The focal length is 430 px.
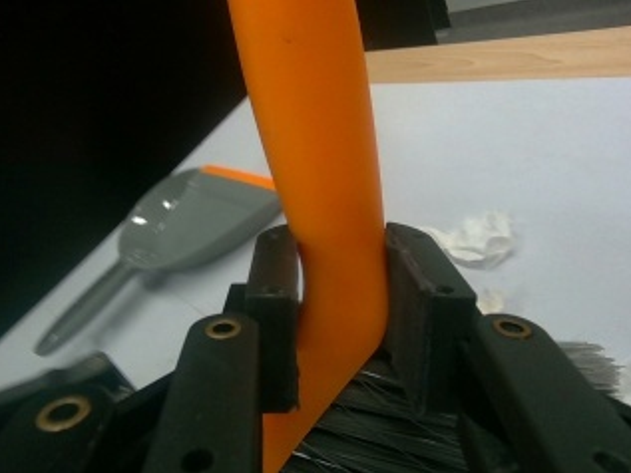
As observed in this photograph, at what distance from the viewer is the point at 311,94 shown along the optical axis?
8.3 centimetres

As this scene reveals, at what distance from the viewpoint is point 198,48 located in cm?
59.5

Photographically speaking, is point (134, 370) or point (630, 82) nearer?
point (630, 82)

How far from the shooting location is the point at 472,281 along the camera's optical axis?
0.839 feet

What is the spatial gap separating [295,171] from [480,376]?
5.0cm

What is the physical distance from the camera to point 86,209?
0.540m

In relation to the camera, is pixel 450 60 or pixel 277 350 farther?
pixel 450 60

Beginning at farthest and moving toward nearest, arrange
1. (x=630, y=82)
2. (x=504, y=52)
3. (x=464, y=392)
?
(x=504, y=52)
(x=630, y=82)
(x=464, y=392)

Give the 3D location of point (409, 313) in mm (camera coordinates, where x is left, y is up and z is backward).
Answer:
(-18, -15, -84)

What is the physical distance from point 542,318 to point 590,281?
0.032 meters

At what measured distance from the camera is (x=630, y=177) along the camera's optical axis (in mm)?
254

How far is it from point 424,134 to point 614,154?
0.455 ft

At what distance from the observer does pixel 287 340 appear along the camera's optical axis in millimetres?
77

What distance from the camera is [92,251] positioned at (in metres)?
0.552

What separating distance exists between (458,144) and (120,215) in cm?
44.1

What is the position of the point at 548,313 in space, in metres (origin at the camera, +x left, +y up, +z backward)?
(-0.119, -0.039, -0.225)

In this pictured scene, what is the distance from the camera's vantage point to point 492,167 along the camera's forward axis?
1.012 ft

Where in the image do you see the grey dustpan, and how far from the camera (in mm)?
(190, 231), 440 mm
